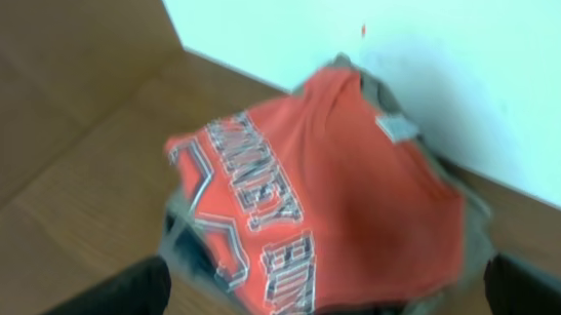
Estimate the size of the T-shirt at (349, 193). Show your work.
True span ≈ 22.2 cm
Edges: (214, 256), (423, 159)
Span in pixels = √((423 - 214)² + (256 - 159)²) = 230 px
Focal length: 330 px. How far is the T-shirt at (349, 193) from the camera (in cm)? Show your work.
Distance from the camera = focal length · true span / span in pixels = 330 · 22.2 / 230 = 31.9 cm
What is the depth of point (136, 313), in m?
0.081
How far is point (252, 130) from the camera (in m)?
0.331
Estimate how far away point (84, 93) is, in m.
0.482
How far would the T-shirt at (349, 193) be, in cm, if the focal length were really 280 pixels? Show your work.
Distance from the camera = focal length · true span / span in pixels = 280 · 22.2 / 230 = 27.0 cm
